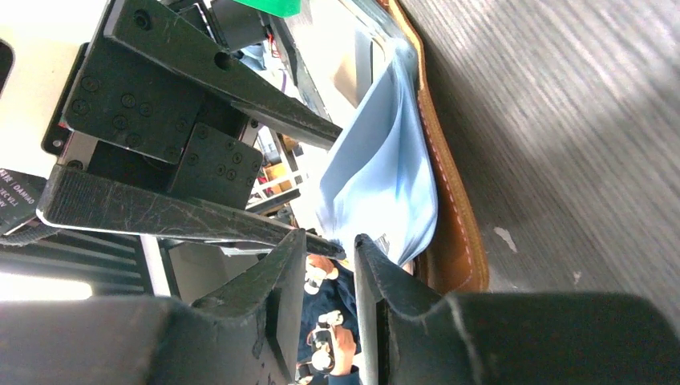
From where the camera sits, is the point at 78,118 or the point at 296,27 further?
the point at 296,27

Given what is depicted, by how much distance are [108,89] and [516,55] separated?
0.147 meters

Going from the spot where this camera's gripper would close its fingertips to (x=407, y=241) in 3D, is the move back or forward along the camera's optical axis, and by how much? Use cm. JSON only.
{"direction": "back", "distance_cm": 3.2}

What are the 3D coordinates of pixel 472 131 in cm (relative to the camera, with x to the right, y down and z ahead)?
(4.2, -2.0, 10.5)

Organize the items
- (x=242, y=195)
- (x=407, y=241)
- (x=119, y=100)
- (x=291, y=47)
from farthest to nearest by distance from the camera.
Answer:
1. (x=291, y=47)
2. (x=242, y=195)
3. (x=119, y=100)
4. (x=407, y=241)

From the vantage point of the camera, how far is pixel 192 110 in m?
0.167

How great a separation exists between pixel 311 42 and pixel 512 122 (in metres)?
0.230

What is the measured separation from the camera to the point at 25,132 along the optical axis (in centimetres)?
13.4

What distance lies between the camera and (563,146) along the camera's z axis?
0.240 ft

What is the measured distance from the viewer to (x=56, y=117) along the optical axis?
0.137m

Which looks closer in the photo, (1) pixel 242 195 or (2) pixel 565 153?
(2) pixel 565 153

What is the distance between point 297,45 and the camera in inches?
13.85

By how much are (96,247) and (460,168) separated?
3.521 meters

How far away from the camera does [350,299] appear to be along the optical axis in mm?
1143

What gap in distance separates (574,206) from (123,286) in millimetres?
3598

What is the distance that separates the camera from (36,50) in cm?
12.9

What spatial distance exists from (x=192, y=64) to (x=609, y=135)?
0.144 m

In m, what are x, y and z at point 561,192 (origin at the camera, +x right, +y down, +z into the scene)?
(0.052, -0.001, 0.079)

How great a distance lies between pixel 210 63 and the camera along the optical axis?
0.148 m

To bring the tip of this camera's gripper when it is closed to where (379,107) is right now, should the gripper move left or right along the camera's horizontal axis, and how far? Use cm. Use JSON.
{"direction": "right", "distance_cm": 1.8}

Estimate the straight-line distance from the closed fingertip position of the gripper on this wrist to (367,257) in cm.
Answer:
4.3

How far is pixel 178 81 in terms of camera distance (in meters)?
0.159

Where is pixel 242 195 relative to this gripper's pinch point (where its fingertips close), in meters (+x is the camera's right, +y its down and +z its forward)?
(-0.050, -0.019, 0.050)

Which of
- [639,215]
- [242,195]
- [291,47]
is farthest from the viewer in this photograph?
[291,47]

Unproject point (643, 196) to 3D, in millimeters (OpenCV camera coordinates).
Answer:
(54, 0, 60)

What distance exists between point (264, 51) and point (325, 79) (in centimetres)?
29.9
